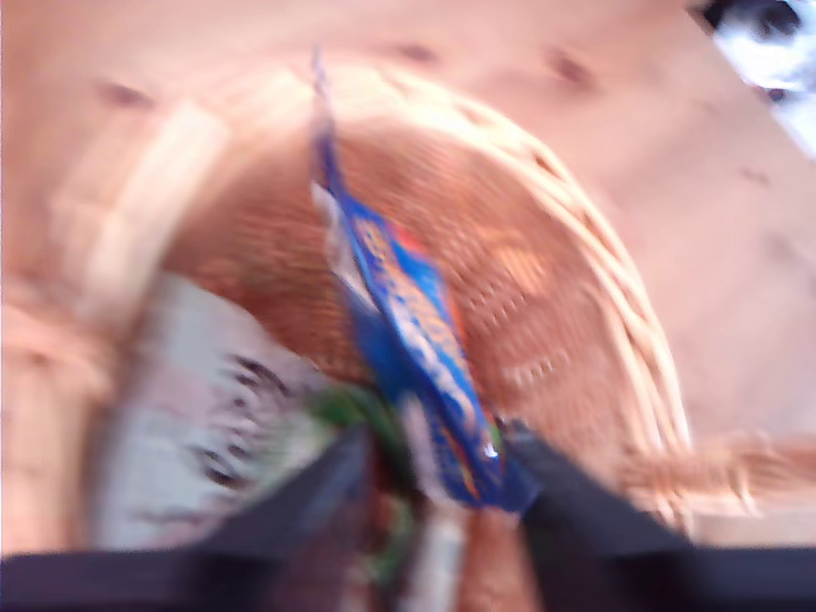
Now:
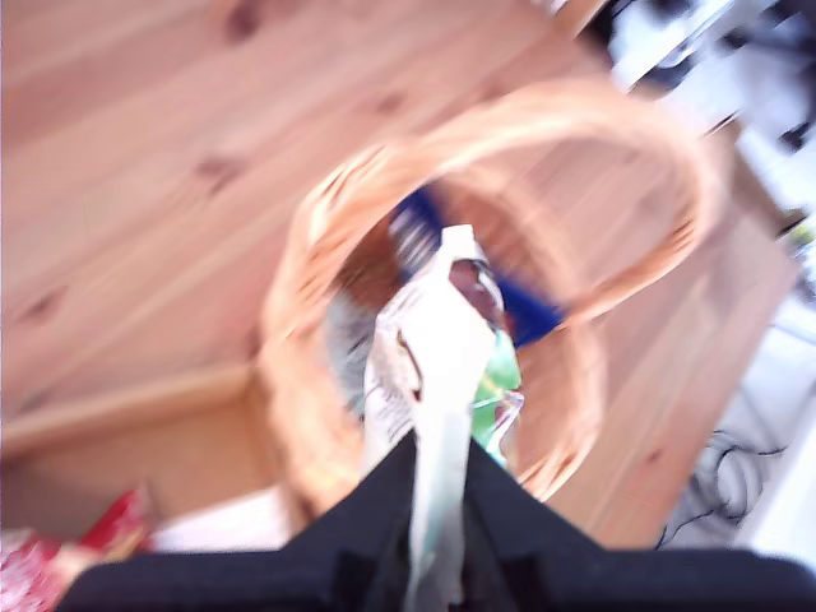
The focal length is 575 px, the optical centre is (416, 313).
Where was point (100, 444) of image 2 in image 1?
out of view
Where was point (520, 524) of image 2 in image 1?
on the gripper
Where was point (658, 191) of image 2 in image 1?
[795, 230]
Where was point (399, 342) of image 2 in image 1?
moved
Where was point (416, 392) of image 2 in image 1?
moved
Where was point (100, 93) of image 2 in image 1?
out of view
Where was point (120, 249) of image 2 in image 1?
out of view
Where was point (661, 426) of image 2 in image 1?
hidden
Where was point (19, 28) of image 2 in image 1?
out of view
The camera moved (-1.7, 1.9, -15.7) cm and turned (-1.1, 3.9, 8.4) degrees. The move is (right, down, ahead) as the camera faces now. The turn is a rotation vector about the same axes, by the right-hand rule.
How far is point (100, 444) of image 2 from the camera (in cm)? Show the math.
In image 1: out of view, so can't triangulate
Estimated depth ≈ 33.4 cm
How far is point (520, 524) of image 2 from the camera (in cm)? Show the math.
In image 1: it moves with the camera, so can't triangulate
Estimated depth ≈ 8.5 cm
